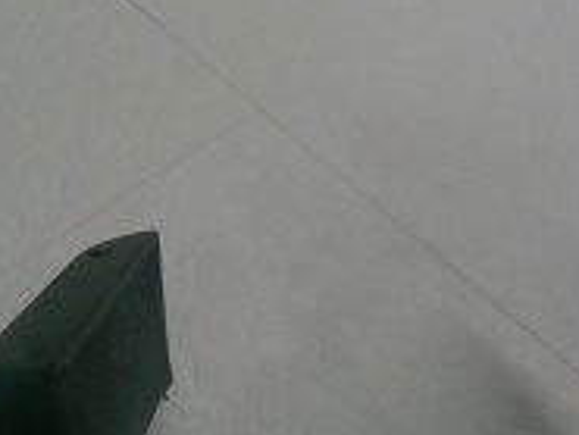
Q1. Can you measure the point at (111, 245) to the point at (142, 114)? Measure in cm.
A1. 7.2 cm.

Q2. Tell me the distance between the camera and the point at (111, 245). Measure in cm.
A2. 9.2 cm.

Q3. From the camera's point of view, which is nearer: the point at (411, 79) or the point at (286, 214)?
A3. The point at (286, 214).

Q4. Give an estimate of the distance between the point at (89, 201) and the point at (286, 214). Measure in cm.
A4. 4.1 cm.

